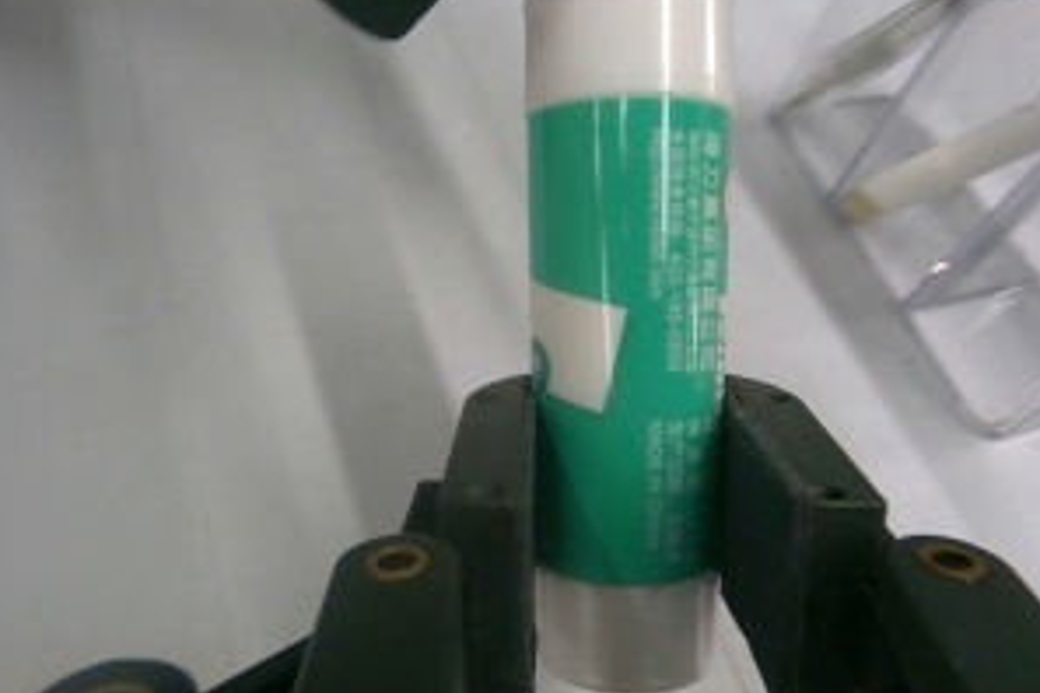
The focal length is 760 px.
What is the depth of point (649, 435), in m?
0.09
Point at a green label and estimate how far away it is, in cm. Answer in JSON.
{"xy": [628, 155], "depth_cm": 8.5}
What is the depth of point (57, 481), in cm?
14.7
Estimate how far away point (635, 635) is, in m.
0.09
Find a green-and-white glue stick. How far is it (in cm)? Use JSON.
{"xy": [628, 36], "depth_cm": 8.3}
